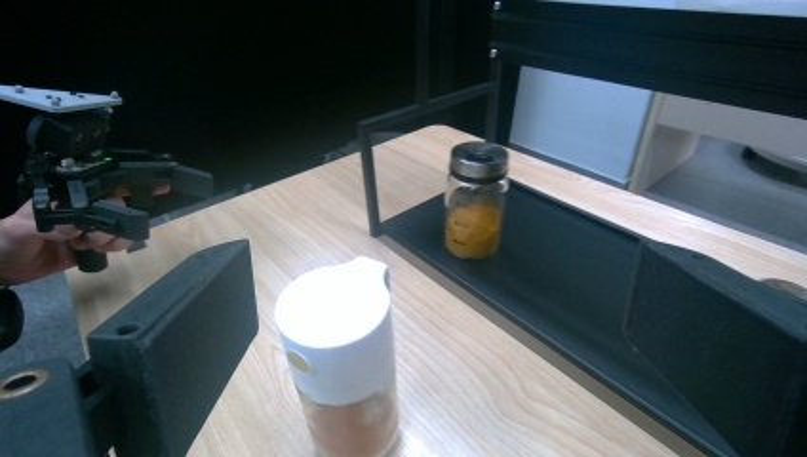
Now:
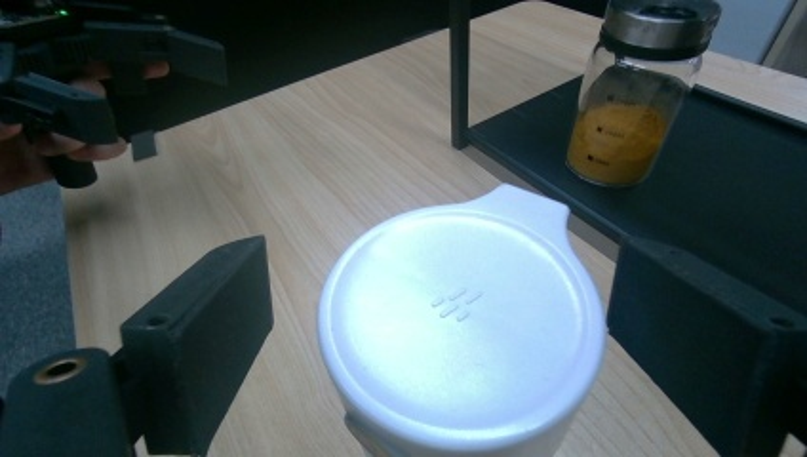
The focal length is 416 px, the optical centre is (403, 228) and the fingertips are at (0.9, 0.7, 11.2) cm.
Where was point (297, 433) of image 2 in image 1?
[262, 428]
